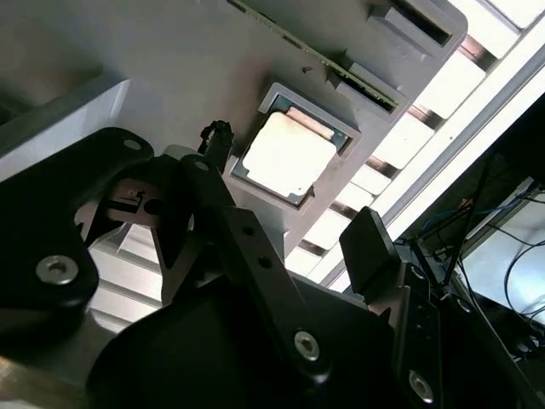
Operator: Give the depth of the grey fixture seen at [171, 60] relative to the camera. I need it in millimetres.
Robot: 177 mm
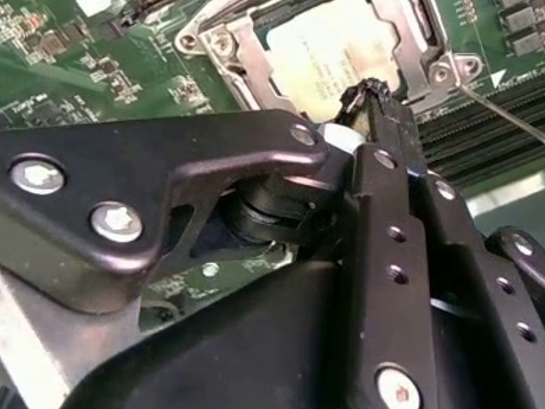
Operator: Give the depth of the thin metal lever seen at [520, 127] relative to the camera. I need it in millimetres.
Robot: 220 mm
